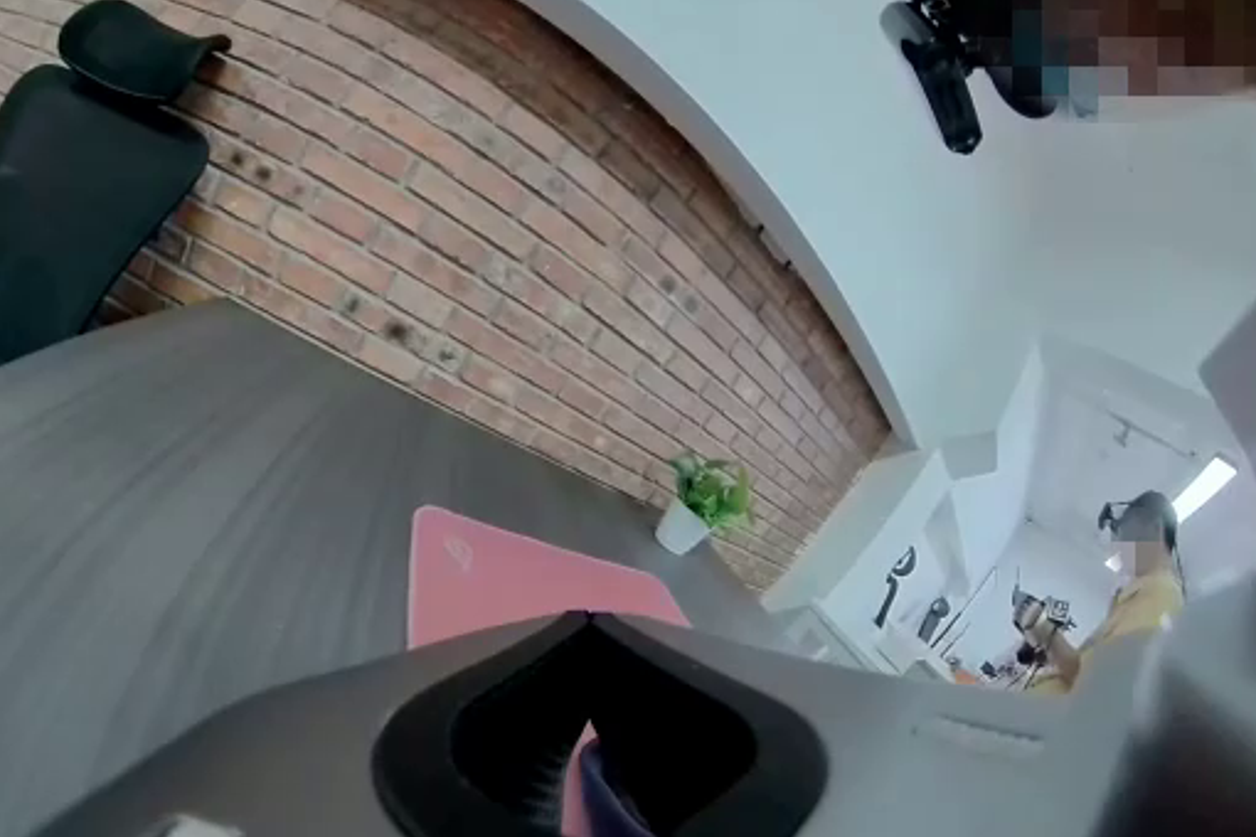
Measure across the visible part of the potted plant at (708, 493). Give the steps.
Physical size ~ 17.1 cm
Edges: (699, 542), (715, 460)
Apparent size = sqrt((715 - 699)**2 + (542 - 460)**2) = 84 px
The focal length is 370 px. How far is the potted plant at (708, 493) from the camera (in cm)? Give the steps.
Distance from the camera = focal length * physical size / apparent size = 370 * 17.1 / 84 = 75.3 cm
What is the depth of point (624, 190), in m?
0.606
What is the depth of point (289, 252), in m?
0.478
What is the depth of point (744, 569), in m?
1.210
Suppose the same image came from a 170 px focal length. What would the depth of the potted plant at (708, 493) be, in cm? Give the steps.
Distance from the camera = focal length * physical size / apparent size = 170 * 17.1 / 84 = 34.6 cm
